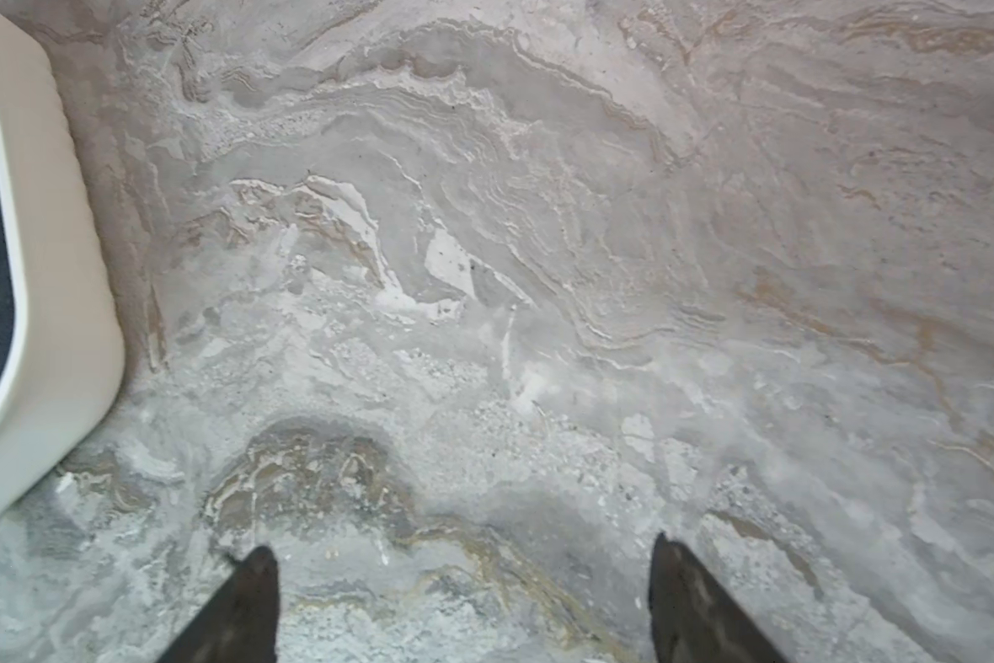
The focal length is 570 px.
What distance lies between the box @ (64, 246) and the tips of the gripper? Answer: The separation between the fingertips and the box @ (64, 246) measures 325 millimetres.
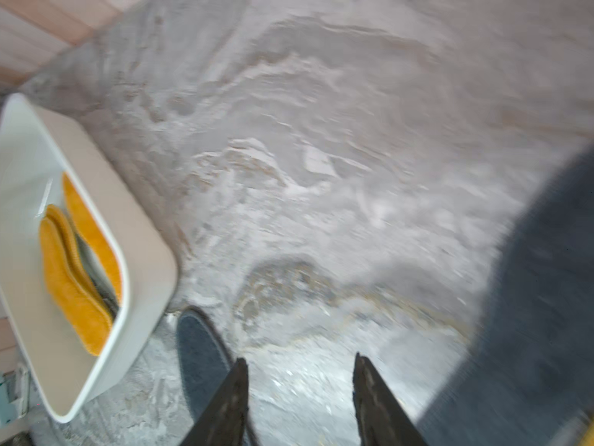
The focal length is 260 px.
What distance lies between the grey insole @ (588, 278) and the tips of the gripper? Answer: The separation between the fingertips and the grey insole @ (588, 278) measures 176 millimetres.
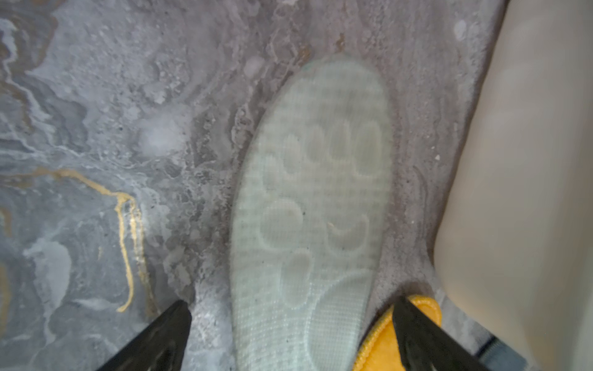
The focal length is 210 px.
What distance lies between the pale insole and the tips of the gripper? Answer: The separation between the fingertips and the pale insole measures 45 millimetres.
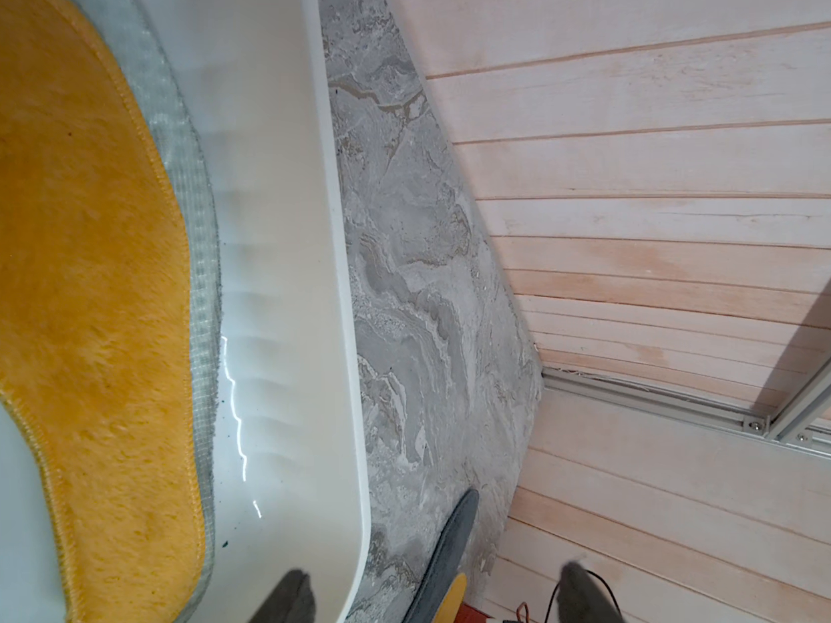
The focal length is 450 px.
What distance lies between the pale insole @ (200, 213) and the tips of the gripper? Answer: The separation between the fingertips and the pale insole @ (200, 213) measures 166 millimetres.
